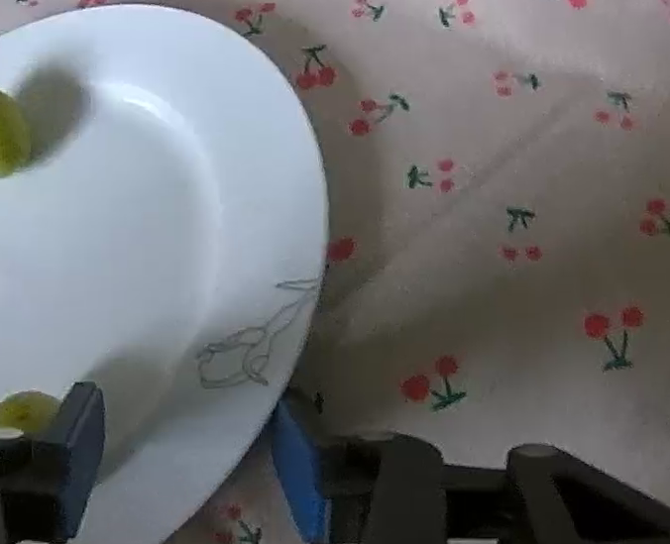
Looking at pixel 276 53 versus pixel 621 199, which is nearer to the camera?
pixel 621 199

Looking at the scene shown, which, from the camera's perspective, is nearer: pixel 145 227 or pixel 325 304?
pixel 325 304

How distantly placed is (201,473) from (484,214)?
0.304 feet

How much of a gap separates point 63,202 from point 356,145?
0.302ft

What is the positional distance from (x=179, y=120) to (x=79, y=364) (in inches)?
3.14

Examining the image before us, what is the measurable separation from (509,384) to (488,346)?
1.1 centimetres

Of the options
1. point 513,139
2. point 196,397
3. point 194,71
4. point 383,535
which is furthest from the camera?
point 194,71

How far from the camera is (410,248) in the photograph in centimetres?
18.6

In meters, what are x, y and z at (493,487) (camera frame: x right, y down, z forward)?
(0.022, 0.028, 0.094)

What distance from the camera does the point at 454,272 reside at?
18.0 centimetres

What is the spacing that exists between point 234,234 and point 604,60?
113 millimetres

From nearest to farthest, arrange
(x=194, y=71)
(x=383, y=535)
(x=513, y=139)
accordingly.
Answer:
1. (x=383, y=535)
2. (x=513, y=139)
3. (x=194, y=71)

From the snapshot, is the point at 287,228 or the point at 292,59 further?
the point at 292,59

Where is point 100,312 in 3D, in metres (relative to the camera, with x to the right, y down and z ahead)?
(-0.064, 0.012, 0.196)

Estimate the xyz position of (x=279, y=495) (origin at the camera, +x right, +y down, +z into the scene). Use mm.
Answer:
(-12, 52, 166)

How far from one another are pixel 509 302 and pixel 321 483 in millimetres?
89

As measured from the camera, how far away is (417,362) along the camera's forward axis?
173 millimetres

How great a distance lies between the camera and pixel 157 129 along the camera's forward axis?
0.221m

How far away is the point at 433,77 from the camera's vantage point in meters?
0.211

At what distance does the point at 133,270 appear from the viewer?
20.0 cm

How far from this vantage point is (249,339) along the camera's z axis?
6.89 inches

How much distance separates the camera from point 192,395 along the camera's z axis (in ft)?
0.565

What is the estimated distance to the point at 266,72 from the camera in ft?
0.680
